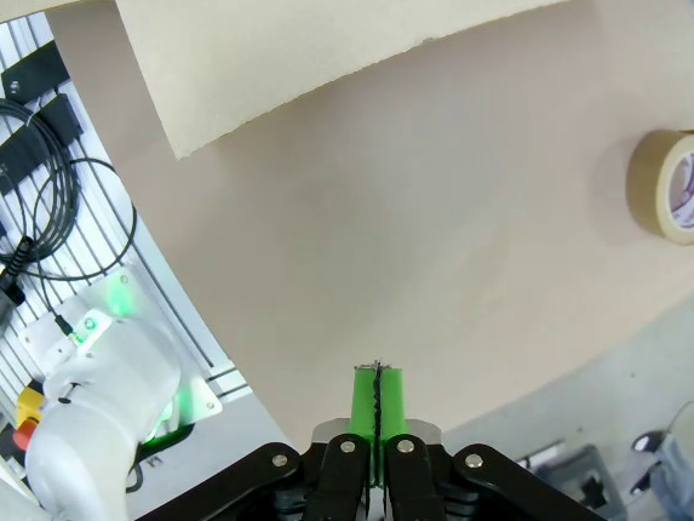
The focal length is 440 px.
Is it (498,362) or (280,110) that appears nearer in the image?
(280,110)

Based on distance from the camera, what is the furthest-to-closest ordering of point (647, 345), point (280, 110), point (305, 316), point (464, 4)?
1. point (647, 345)
2. point (305, 316)
3. point (280, 110)
4. point (464, 4)

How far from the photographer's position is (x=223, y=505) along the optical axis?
8.2 cm

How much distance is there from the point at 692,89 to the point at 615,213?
6.95 inches

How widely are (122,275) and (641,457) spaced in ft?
7.846

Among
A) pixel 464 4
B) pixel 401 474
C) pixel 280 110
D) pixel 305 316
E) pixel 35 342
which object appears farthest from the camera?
pixel 35 342

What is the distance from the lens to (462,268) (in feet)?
1.258

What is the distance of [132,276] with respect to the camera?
0.508 metres

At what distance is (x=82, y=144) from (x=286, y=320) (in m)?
0.334

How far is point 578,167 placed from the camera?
0.361m

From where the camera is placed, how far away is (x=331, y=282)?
37.8 centimetres

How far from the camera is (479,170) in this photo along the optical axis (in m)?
0.356

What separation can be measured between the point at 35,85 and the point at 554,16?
0.568 metres

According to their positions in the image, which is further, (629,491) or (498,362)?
(629,491)

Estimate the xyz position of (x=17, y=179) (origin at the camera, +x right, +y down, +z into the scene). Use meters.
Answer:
(-0.421, -0.107, 0.443)

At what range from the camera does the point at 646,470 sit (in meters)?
1.786

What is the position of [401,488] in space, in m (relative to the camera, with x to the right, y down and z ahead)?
(0.012, 0.049, 0.084)

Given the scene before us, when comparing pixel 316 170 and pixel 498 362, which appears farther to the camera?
pixel 498 362

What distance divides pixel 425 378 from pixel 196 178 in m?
0.282

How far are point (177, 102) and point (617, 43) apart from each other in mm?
381

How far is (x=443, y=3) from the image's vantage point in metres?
0.190

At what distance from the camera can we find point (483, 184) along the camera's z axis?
0.360m

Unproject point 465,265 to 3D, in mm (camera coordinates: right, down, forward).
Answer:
(106, 5, 383)
